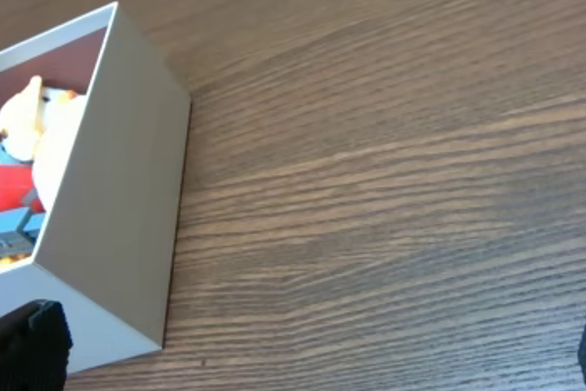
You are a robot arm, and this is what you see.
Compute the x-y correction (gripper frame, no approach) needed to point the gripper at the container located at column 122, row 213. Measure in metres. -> It's 0.099 m to the left and 0.078 m down.
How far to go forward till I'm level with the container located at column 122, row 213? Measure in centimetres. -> About 15.9 cm, forward only.
